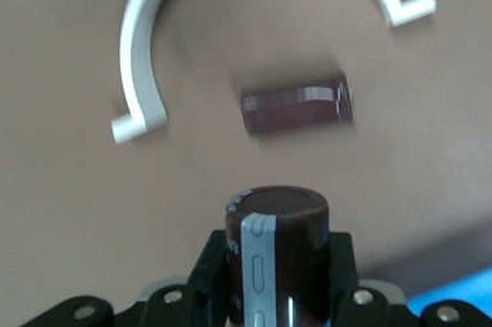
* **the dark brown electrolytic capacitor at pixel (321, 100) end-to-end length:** 6.1 centimeters
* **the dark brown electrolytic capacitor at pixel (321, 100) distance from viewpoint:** 27.1 centimeters
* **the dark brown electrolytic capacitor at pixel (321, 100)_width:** 2.3 centimeters
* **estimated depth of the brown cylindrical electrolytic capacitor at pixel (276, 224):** 12.8 centimeters
